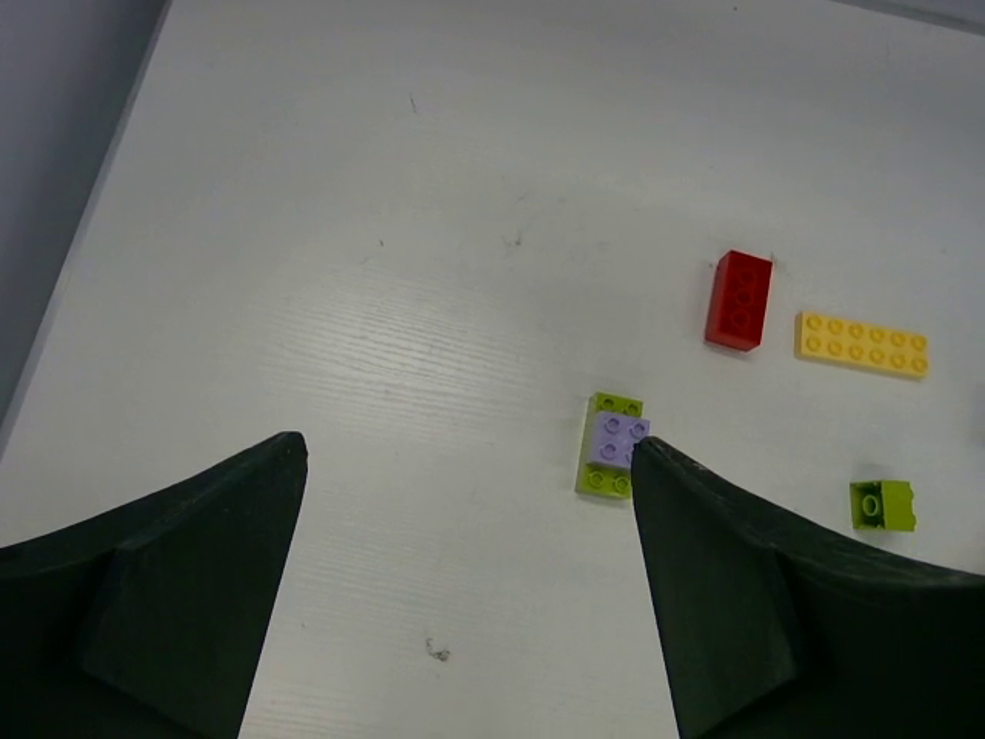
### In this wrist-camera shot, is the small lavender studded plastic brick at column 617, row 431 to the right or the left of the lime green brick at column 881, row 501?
left

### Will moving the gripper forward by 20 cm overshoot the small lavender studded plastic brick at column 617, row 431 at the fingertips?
yep

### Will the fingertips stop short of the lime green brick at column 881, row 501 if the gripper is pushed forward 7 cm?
yep

